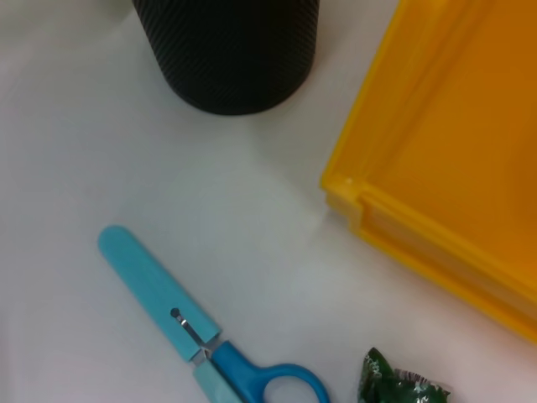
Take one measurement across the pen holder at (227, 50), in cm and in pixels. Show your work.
Actual span ≈ 7.2 cm
Edge pixels: (155, 57), (313, 57)
Apparent span = 313 - 155 = 158 px
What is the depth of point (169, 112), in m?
0.245
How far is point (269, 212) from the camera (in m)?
0.228
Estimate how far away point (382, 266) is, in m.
0.219
